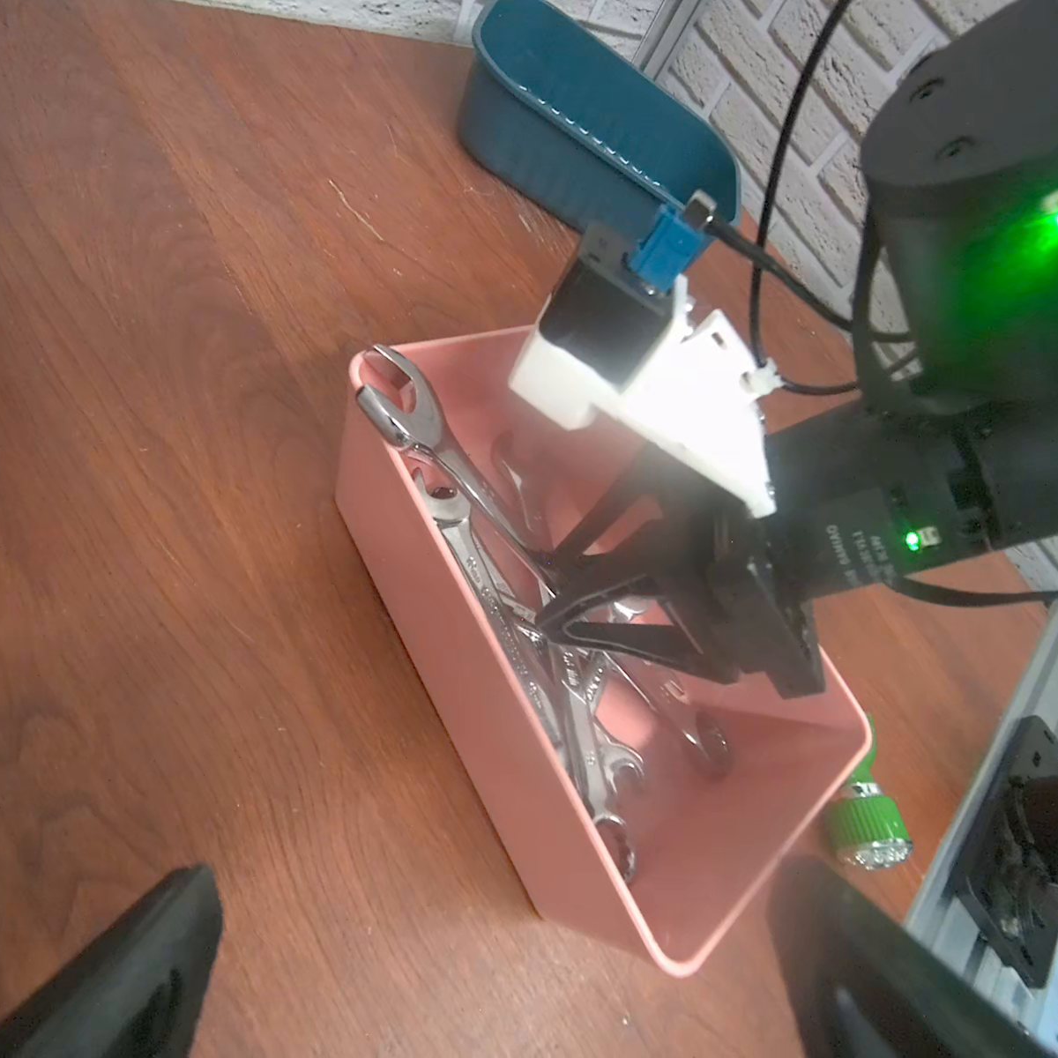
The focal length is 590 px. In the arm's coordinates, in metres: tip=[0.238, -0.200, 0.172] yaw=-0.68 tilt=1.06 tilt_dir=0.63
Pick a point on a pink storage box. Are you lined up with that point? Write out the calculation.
Pink storage box: at (717, 831)
Where the gripper would land if it went straight down: (327, 891)
Gap right in the picture ≈ 0.152 m
Gap up in the picture ≈ 0.021 m
Picture right, in the arm's axes = (cos(yaw), sin(yaw)) = (cos(-0.68), sin(-0.68)) = (0.778, -0.629)
Picture up, in the arm's axes = (-sin(yaw), cos(yaw)) = (0.629, 0.778)
Move = gap right × picture right + gap up × picture up = 0.152 × (0.778, -0.629) + 0.021 × (0.629, 0.778) = (0.131, -0.079) m
Target = tip + move = (0.238, -0.200) + (0.131, -0.079) = (0.369, -0.279) m
Distance to move = √(0.131² + (-0.079)²) = 0.153 m
Lined up (within 0.02 m)? 0.153 ≥ 0.02, so no
